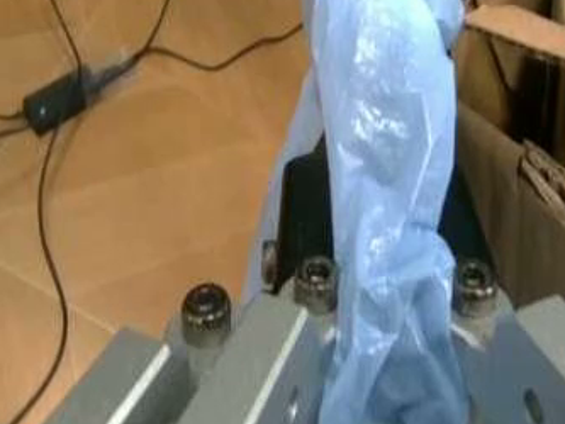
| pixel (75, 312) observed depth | 0.90 meters |
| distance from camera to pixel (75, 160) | 0.99 meters |
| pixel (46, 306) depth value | 0.89 meters |
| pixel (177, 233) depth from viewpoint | 0.99 meters |
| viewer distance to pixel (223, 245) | 1.01 meters |
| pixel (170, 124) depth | 1.07 meters |
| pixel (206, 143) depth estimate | 1.08 meters |
